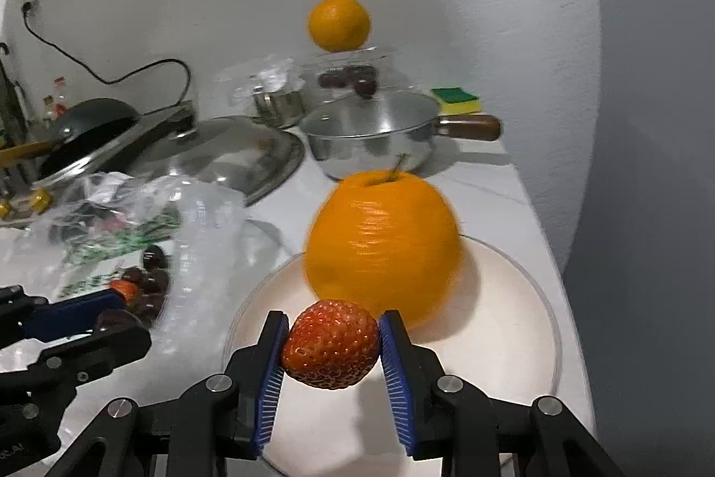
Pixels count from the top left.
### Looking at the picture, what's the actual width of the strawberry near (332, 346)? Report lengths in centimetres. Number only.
3.0

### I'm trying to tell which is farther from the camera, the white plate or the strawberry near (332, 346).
white plate

